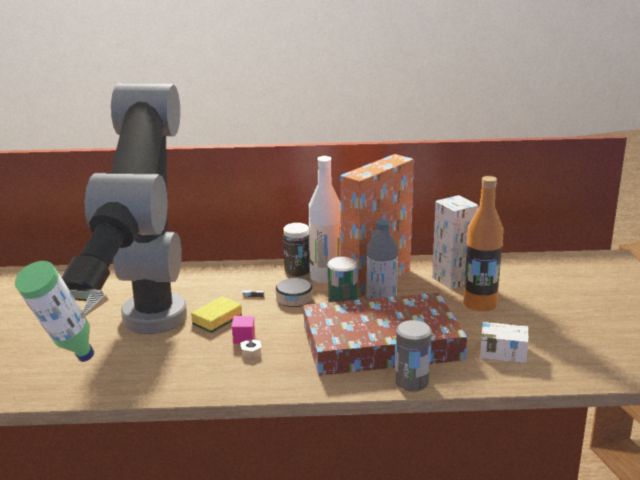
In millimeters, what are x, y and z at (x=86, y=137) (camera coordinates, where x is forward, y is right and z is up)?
(5017, -1411, 619)

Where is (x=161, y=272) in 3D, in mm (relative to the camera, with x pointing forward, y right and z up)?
(1737, -332, -68)

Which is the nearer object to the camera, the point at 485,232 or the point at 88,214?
the point at 88,214

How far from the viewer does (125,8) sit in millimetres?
4795

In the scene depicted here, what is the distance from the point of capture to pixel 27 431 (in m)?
2.48

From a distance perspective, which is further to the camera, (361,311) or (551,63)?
(551,63)

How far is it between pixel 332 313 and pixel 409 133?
4.06 m

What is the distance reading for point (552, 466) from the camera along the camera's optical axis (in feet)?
8.53

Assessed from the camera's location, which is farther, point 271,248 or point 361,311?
point 271,248

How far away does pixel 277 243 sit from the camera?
2.25 meters

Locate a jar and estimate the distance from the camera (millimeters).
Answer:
(296, 249), 1988 millimeters

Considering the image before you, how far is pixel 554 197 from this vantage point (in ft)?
7.30

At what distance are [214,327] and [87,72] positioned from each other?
11.451 ft

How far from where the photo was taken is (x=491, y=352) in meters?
1.67

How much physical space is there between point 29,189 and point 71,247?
0.19 metres

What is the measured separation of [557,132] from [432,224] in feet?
13.45

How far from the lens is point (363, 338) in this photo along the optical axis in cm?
164.9

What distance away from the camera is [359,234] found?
1.85 m

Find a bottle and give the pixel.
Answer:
(382, 263)
